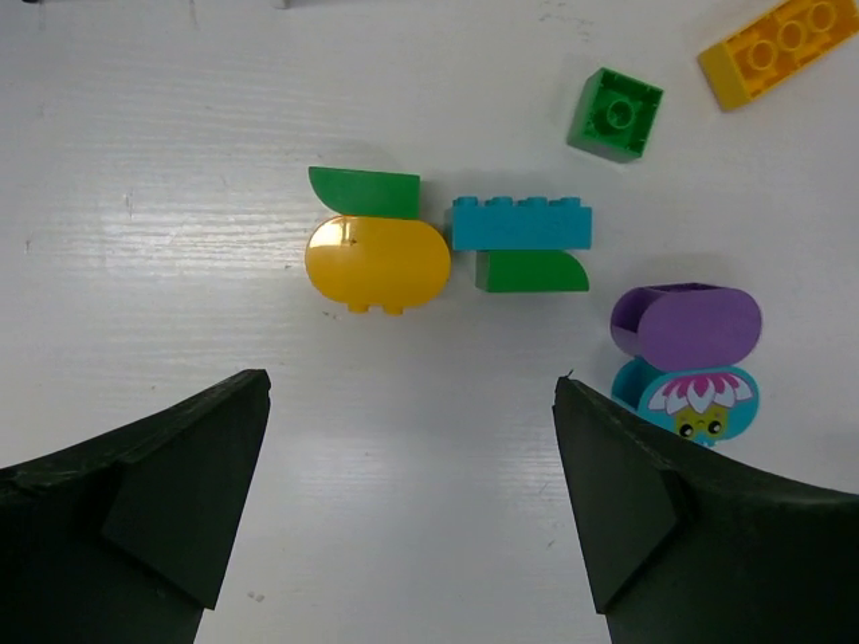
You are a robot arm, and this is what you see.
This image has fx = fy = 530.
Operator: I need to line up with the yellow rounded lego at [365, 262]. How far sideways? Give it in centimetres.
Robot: 2.2 centimetres to the left
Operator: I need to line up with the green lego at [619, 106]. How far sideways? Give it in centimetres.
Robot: 9.3 centimetres to the right
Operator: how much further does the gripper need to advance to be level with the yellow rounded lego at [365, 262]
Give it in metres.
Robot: 0.086 metres
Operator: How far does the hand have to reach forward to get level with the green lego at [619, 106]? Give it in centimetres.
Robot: 15.2 centimetres
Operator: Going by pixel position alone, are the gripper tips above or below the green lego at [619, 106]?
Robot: below
